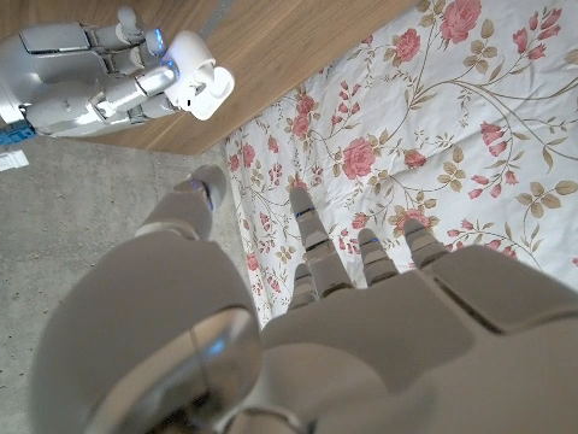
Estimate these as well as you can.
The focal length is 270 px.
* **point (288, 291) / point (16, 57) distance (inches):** 27.2
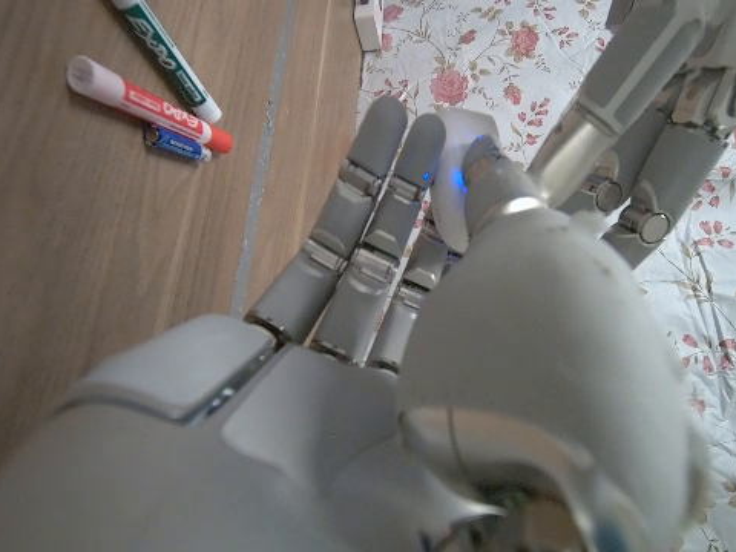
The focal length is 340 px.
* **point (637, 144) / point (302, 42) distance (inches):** 19.3
